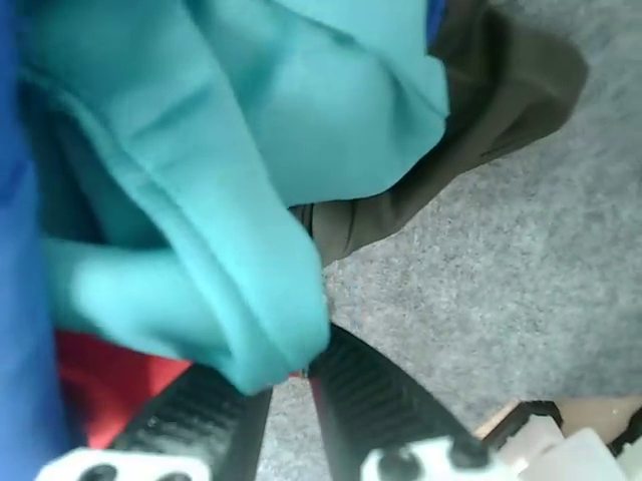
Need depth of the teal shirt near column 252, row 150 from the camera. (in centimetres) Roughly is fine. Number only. 8
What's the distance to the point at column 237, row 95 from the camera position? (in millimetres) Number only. 87
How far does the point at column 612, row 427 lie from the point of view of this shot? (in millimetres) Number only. 221
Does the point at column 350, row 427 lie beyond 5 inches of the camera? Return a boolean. false
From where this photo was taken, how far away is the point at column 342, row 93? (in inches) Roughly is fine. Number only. 4
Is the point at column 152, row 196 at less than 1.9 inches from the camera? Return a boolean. false
